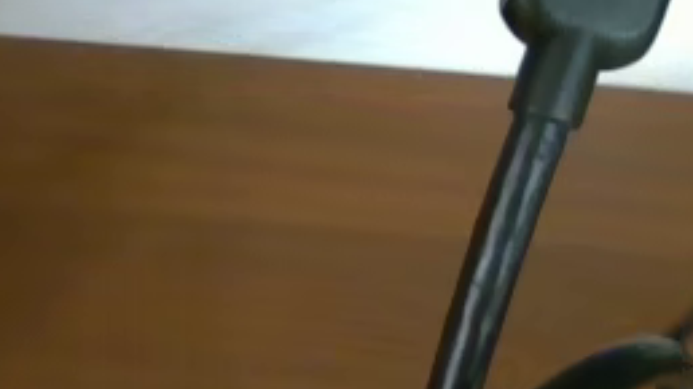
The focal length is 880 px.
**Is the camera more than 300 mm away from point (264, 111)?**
yes

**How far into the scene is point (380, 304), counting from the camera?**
609 mm

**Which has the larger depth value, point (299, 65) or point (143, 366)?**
point (299, 65)

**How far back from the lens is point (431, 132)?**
681 mm

